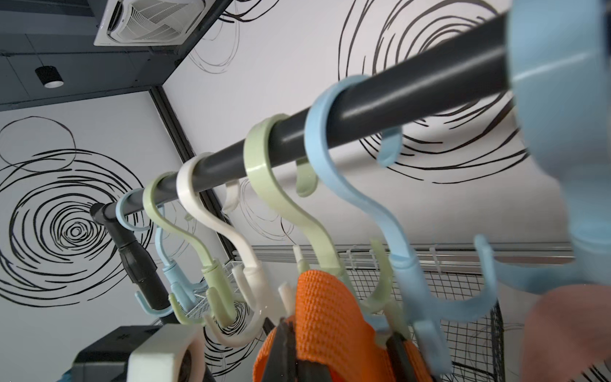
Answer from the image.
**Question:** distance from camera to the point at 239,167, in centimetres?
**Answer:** 13 cm

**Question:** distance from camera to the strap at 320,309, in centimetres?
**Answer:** 9 cm

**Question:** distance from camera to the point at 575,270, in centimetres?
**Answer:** 10 cm

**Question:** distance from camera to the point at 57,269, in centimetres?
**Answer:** 50 cm

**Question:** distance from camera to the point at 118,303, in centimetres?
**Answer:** 57 cm

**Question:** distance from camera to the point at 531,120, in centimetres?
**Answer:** 6 cm

